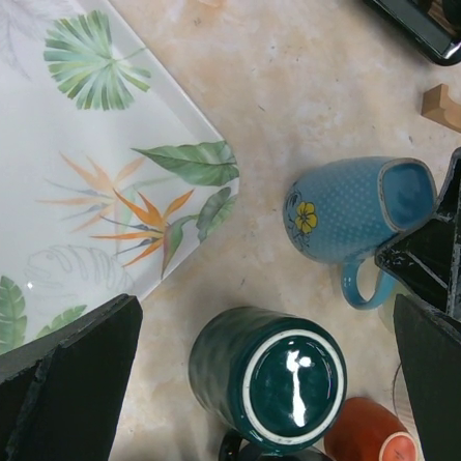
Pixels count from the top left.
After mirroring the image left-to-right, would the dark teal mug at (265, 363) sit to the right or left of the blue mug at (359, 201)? right
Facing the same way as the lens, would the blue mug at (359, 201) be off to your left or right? right
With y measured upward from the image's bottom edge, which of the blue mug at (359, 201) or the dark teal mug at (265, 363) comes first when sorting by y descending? the blue mug
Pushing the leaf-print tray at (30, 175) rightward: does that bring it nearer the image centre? yes
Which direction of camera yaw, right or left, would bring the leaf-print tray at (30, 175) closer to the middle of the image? left
